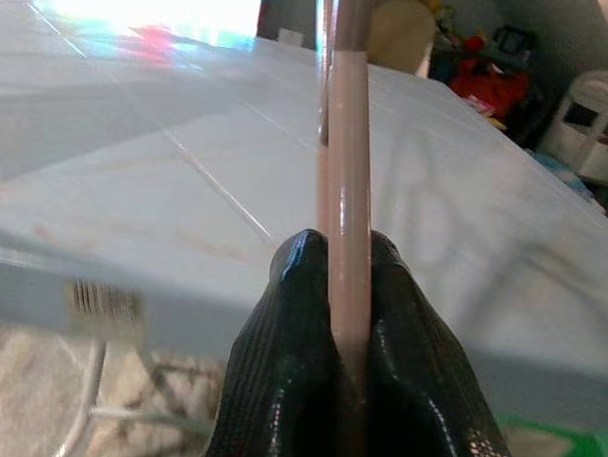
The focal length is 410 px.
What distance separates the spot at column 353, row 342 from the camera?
2.5 inches
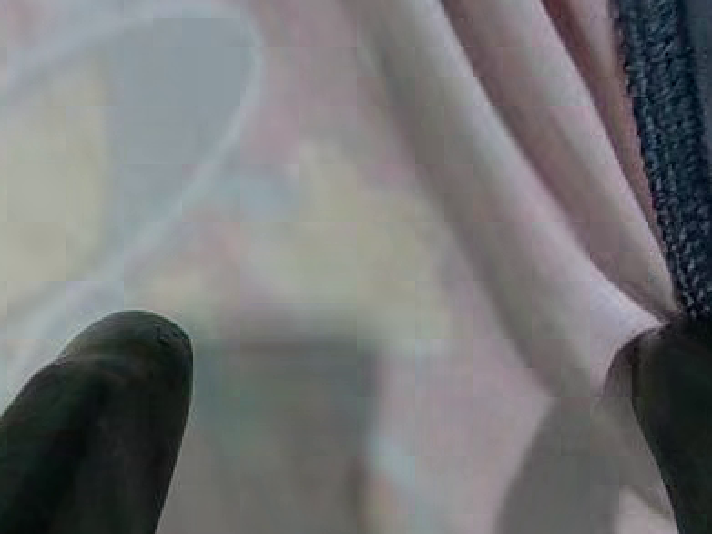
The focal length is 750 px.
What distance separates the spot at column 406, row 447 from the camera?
5.2 inches
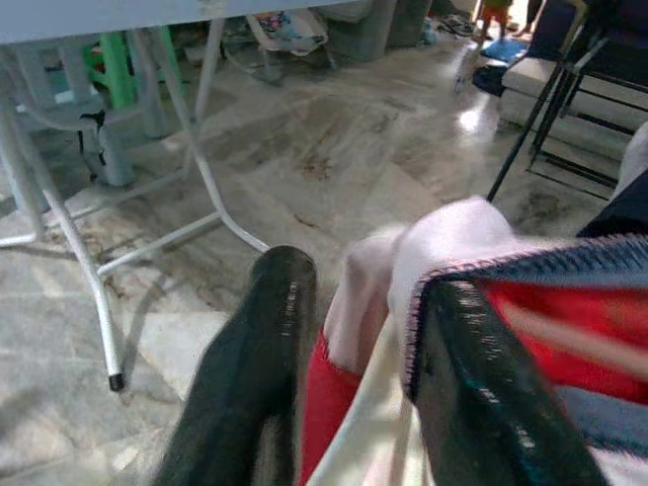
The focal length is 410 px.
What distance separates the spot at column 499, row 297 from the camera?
3.3 inches
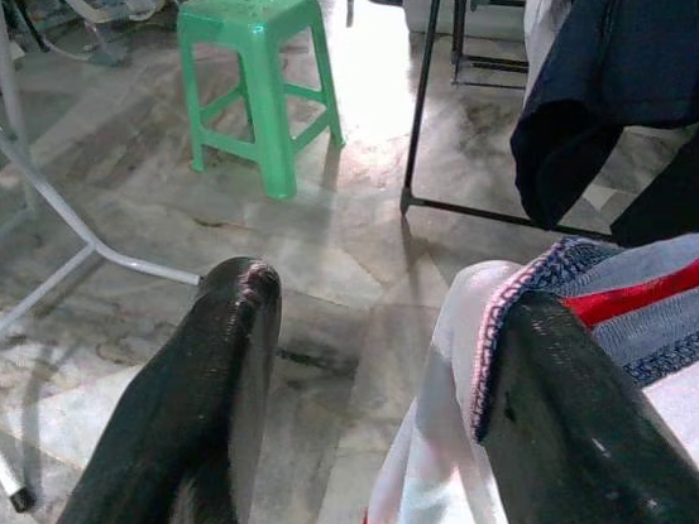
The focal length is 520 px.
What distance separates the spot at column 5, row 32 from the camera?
28.7 inches
